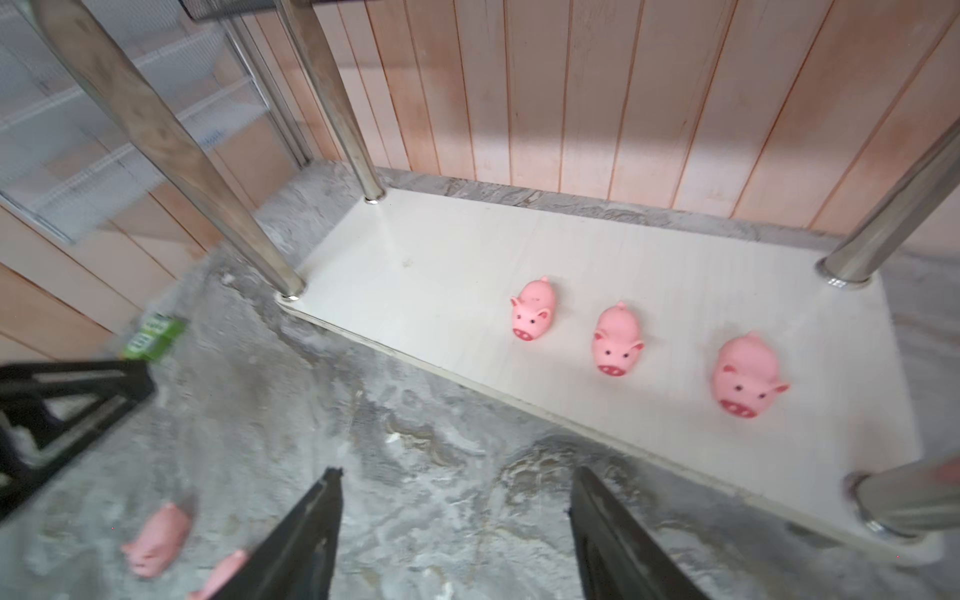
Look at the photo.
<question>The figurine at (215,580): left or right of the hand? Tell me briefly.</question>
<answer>That's left.</answer>
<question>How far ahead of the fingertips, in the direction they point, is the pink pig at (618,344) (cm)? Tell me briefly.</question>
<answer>I'd say 13.3 cm.</answer>
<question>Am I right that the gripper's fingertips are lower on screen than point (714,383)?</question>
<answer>Yes.</answer>
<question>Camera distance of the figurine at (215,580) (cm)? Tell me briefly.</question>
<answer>That's 25.8 cm.</answer>
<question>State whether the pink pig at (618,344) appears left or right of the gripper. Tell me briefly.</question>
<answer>That's right.</answer>
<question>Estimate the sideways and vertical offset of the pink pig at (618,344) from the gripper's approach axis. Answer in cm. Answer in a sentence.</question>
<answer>It's 10.8 cm right and 4.5 cm down in the gripper's frame.</answer>
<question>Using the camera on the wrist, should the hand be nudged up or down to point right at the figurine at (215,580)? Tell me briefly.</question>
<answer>That's a move down.</answer>
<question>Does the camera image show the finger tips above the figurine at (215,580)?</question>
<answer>Yes.</answer>
